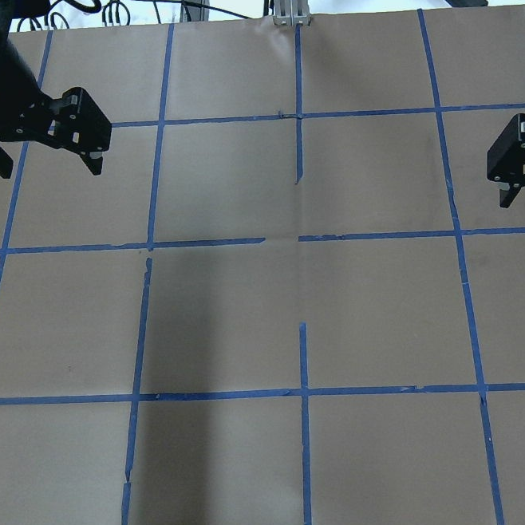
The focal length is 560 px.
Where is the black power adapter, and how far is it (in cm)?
(195, 5), 118.6 cm
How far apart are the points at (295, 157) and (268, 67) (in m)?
0.209
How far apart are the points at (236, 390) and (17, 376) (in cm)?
32.3
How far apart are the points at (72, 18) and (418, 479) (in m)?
1.134
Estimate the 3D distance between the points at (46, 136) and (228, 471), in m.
0.492
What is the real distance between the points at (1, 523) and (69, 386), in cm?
18.9
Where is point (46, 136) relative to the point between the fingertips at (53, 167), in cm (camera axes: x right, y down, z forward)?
2.7, -1.5, -7.7
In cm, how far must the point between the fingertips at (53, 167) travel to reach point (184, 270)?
34.2
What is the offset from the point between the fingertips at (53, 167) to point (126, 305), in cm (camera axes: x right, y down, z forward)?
-1.4, 16.9, 29.9
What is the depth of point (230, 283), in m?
0.860
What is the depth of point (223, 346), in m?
0.818
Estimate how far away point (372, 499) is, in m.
0.720
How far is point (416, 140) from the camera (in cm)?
94.7
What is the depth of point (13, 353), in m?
0.832
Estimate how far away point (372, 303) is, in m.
0.833
